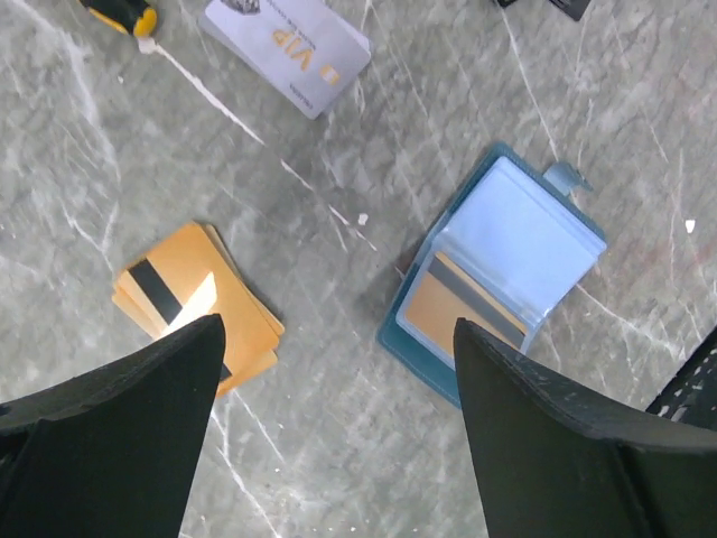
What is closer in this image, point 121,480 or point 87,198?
point 121,480

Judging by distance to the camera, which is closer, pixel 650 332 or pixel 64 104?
pixel 64 104

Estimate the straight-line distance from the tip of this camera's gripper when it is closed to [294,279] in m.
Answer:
0.159

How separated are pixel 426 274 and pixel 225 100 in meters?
0.159

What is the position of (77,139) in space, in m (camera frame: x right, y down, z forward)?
(-0.161, -0.074, 0.275)

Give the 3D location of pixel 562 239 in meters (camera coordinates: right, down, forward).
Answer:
(0.133, -0.019, 0.314)

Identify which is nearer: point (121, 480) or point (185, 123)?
point (121, 480)

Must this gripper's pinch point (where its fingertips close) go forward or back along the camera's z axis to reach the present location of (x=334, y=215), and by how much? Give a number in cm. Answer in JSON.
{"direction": "forward", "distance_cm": 15.6}

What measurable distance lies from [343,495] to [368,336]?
4.31 inches

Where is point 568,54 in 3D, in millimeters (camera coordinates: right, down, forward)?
(141, -144, 324)

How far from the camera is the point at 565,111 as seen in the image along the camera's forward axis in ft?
1.073

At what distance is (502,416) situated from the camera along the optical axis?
10.1 cm

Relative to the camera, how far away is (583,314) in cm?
34.3

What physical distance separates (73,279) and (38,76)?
11.5cm

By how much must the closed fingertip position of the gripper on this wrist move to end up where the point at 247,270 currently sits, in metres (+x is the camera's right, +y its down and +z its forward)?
(-0.062, -0.017, 0.149)

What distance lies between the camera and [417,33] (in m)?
0.305

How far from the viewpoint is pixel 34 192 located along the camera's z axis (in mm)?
273

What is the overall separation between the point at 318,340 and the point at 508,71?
0.705 feet

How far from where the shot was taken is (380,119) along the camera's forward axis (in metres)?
0.305

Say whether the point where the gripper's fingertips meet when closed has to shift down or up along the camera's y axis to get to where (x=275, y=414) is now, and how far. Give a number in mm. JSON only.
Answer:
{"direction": "down", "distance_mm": 75}

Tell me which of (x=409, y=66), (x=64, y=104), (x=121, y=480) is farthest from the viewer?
(x=409, y=66)

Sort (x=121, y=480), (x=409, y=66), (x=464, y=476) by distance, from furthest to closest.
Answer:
(x=464, y=476)
(x=409, y=66)
(x=121, y=480)

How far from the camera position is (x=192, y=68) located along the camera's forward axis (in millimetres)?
283

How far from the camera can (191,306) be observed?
11.16 inches

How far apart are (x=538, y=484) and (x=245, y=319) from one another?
0.231 meters

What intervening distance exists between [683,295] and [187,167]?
360 millimetres

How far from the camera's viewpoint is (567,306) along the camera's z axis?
1.116 feet
